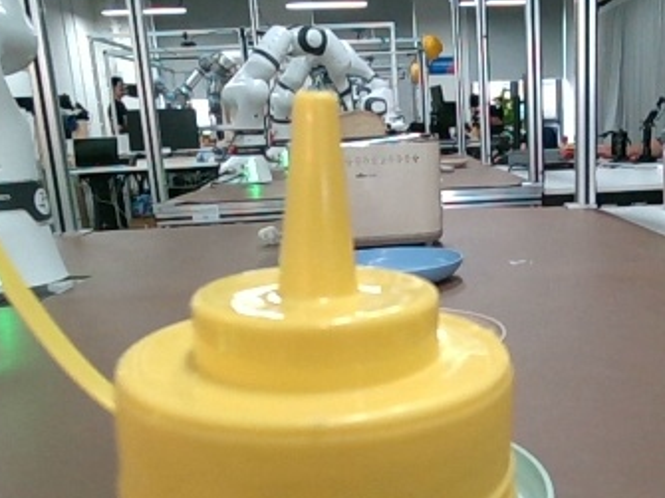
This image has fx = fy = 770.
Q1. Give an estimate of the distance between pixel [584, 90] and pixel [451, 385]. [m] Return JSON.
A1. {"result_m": 1.70}

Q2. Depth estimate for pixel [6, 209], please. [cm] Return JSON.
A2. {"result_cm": 111}

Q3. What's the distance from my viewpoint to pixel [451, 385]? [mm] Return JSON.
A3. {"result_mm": 99}

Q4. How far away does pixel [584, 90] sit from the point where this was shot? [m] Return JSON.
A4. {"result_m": 1.67}

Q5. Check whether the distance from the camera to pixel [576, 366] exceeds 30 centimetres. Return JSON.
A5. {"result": true}

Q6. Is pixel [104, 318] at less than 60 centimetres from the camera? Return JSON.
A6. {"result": false}

